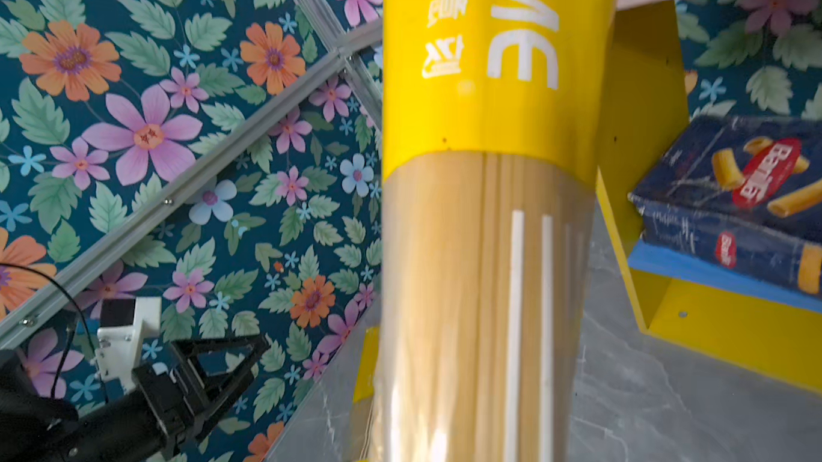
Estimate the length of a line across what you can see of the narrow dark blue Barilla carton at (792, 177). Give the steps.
Actual size: about 15.1 cm
Endpoints: (760, 279), (811, 120)
Apparent size = sqrt((811 - 760)^2 + (279 - 120)^2) = 167 px
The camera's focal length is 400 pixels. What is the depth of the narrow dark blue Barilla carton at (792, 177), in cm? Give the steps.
Distance from the camera = focal length * actual size / apparent size = 400 * 15.1 / 167 = 36.2 cm
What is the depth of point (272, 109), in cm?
73.4
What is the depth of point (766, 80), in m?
0.530
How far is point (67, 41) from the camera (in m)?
0.549
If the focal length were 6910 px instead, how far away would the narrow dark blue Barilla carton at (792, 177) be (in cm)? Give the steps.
Distance from the camera = focal length * actual size / apparent size = 6910 * 15.1 / 167 = 624.8 cm
